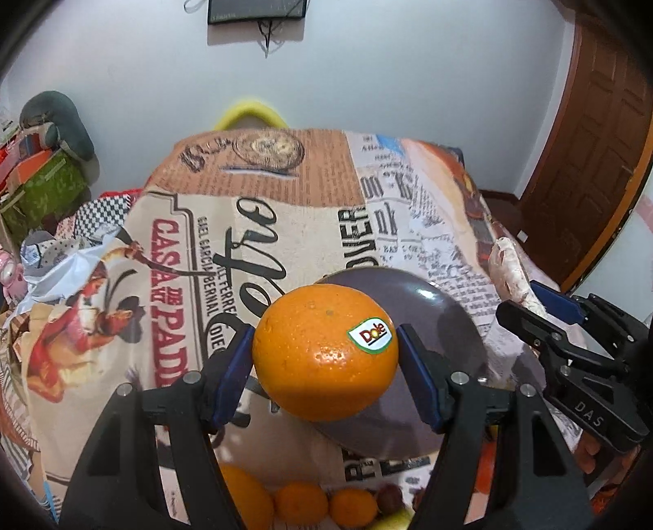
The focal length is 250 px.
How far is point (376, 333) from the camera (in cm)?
9.5
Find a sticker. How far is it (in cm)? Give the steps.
Pixel: (372, 335)
Edges: (362, 321), (382, 351)
Size in pixels = sqrt((382 - 362)^2 + (351 - 321)^2) = 36 px
Physical size ≈ 1.4 cm
Depth = focal length * physical size / size in pixels = 250 * 1.4 / 36 = 9.7 cm
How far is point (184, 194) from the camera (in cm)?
30.8
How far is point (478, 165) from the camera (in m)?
1.44
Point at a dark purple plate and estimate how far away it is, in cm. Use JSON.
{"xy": [386, 431], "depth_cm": 15.8}
